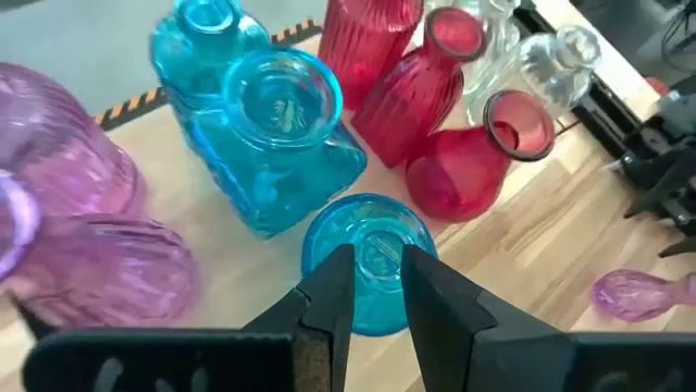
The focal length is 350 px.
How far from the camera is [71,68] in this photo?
124.9cm

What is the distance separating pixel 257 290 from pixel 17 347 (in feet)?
0.840

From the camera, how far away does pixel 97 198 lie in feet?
0.617

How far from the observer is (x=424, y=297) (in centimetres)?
8.1

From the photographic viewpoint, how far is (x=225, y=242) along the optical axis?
23.6 centimetres

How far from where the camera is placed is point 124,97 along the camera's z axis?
4.114 ft

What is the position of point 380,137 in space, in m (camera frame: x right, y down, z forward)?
(0.022, -0.046, 0.262)

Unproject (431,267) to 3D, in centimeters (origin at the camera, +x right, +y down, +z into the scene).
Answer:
(2.0, 1.7, 8.7)

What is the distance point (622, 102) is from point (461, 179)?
502 millimetres

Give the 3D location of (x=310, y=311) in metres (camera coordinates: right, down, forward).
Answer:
(-0.007, 0.021, 0.065)

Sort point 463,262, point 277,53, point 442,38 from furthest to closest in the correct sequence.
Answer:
point 463,262 → point 442,38 → point 277,53

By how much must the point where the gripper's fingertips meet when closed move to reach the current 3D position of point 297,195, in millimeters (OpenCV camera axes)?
(-35, -21, 54)

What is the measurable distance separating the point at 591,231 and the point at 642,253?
0.083m

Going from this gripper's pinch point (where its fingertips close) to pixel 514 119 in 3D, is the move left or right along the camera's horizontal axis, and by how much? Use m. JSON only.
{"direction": "right", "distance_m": 0.080}

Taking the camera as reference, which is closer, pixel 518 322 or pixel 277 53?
pixel 518 322

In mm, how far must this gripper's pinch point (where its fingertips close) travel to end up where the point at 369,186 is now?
164

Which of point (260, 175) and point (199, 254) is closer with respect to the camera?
point (260, 175)

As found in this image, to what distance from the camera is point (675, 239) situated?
0.511 metres

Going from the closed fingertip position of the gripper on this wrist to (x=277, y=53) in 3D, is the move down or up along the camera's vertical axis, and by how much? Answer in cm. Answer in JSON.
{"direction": "up", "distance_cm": 8.1}

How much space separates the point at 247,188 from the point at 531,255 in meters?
0.411

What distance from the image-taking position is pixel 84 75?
1.250 metres

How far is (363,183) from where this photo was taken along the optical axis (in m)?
0.271

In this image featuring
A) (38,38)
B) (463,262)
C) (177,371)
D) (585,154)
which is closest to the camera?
(177,371)

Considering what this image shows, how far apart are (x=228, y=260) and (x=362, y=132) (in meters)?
0.135

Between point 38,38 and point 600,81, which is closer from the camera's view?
point 600,81

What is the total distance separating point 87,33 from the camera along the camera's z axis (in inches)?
51.35

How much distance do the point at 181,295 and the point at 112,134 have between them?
0.413 feet
